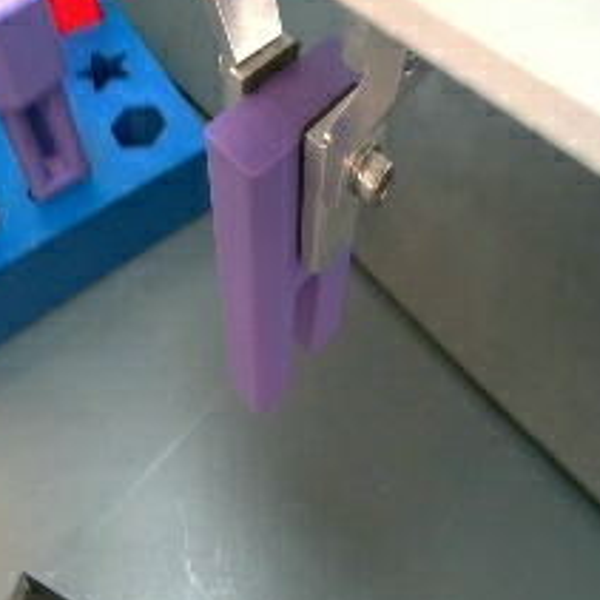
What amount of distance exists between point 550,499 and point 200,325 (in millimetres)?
245

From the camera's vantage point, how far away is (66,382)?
29.5 centimetres

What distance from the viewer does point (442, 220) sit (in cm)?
31.6

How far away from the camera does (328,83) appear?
129 mm

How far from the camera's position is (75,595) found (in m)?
0.24

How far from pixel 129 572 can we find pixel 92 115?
10.11 inches

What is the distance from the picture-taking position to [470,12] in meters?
0.07

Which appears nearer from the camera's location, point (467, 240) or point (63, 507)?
point (63, 507)

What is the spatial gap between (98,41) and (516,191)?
14.07 inches

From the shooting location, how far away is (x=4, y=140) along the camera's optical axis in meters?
0.33

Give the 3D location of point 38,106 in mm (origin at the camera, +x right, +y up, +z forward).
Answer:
(-174, 97, 284)

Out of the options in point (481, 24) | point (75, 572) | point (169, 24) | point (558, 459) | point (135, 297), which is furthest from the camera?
point (169, 24)

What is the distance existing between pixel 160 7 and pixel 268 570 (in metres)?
0.41

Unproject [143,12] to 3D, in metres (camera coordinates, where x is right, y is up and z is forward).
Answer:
(-0.166, 0.229, 0.458)

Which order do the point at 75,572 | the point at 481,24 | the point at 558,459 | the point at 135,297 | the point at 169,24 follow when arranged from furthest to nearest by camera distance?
the point at 169,24 > the point at 135,297 > the point at 558,459 > the point at 75,572 > the point at 481,24

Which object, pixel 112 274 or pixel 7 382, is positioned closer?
pixel 7 382

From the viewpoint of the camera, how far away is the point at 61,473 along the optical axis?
0.27m

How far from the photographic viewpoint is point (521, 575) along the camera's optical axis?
0.26 metres

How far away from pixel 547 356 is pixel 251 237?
236mm

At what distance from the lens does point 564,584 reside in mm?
262

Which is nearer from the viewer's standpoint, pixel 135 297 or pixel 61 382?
pixel 61 382

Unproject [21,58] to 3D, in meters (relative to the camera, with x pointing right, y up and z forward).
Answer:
(-0.157, 0.103, 0.239)

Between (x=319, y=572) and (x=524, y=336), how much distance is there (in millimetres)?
171
